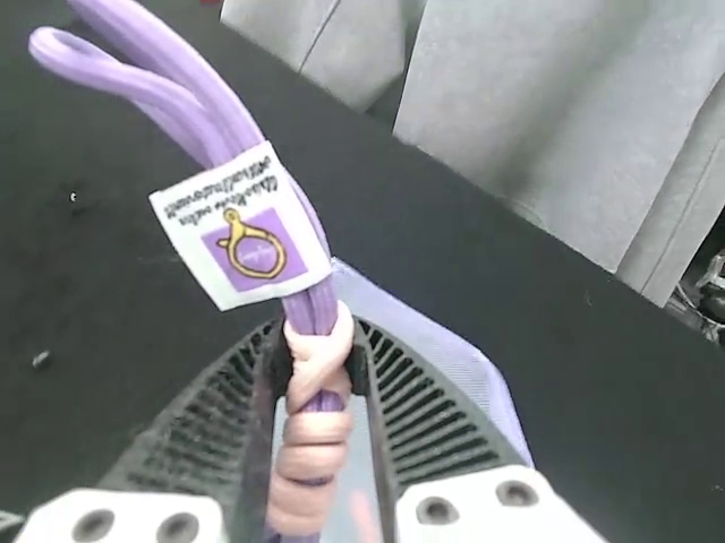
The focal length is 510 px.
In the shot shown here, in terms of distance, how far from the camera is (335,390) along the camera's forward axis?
0.124m

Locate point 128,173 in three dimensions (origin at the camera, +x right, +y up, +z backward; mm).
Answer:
(-162, 66, -369)

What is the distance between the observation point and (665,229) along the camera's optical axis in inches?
21.95

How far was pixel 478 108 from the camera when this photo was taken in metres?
0.567

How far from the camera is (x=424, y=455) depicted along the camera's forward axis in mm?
89

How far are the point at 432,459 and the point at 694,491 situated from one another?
287 mm

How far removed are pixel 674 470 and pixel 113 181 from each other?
401 mm

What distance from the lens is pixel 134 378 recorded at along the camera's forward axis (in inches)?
10.89

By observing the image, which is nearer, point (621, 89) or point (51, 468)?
point (51, 468)

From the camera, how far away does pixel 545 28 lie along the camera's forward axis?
1.618 feet

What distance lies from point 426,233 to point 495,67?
10.20 inches

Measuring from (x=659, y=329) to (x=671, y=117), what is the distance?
0.760 feet

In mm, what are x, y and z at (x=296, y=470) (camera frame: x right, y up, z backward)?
(-14, -48, -123)

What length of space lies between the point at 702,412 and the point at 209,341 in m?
0.312

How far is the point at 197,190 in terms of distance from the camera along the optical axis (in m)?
0.100

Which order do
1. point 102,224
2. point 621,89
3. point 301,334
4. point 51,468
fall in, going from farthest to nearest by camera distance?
point 621,89
point 102,224
point 51,468
point 301,334

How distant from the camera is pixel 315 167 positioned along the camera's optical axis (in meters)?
0.390

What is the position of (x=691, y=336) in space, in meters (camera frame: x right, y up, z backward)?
(0.238, -0.050, -0.366)

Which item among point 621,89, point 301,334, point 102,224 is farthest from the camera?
point 621,89

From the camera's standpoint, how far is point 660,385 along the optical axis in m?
0.336

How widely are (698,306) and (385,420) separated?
1.664 metres

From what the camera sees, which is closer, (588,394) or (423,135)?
(588,394)

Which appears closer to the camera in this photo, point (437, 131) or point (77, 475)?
point (77, 475)
